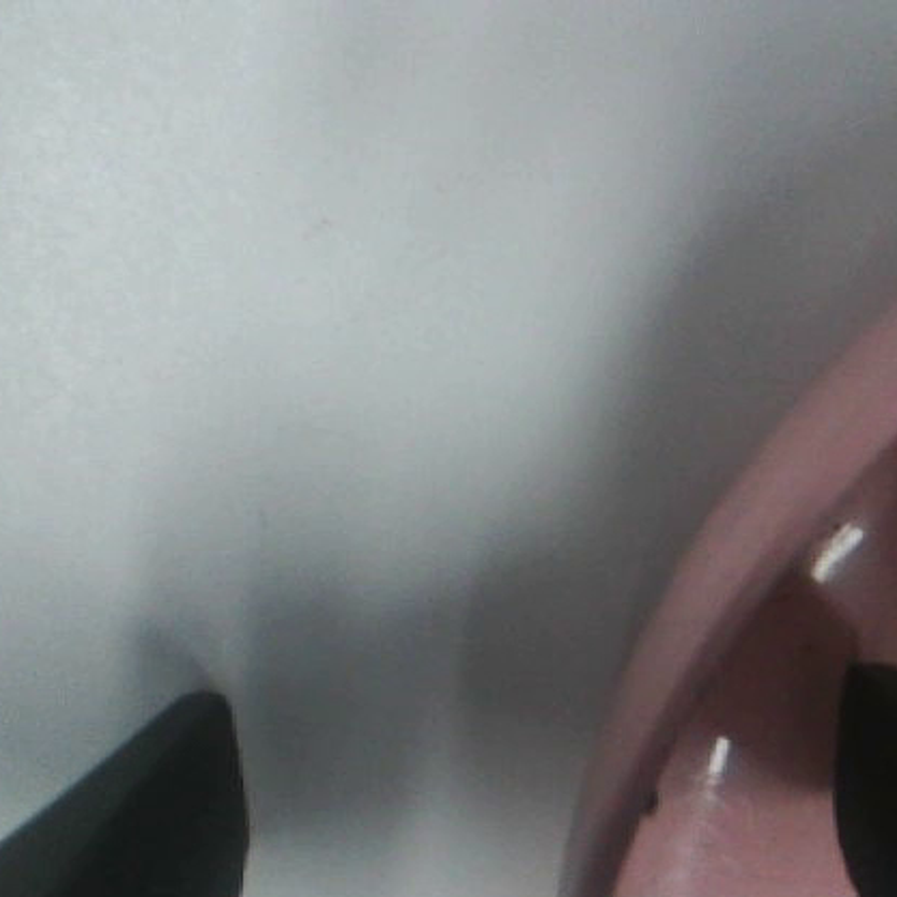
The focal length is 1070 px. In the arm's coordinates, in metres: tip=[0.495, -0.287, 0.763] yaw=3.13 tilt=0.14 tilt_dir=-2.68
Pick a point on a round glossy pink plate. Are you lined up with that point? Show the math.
Round glossy pink plate: pixel (682, 633)
Spot straight below the gripper: (522, 756)
Offset right in the image ≈ 0.016 m
Offset up in the image ≈ 0.017 m
Image right, in the arm's axes = (cos(yaw), sin(yaw)) = (cos(3.13), sin(3.13)) = (-1.000, 0.012)
Image up, in the arm's axes = (-sin(yaw), cos(yaw)) = (-0.012, -1.000)
Move = offset right · image right + offset up · image up = 0.016 · (-1.000, 0.012) + 0.017 · (-0.012, -1.000) = (-0.016, -0.017) m
Target = tip + move = (0.495, -0.287) + (-0.016, -0.017) = (0.479, -0.304) m
Distance to move = √((-0.016)² + (-0.017)²) = 0.023 m
Lined up (within 0.02 m)? 0.023 ≥ 0.02, so no
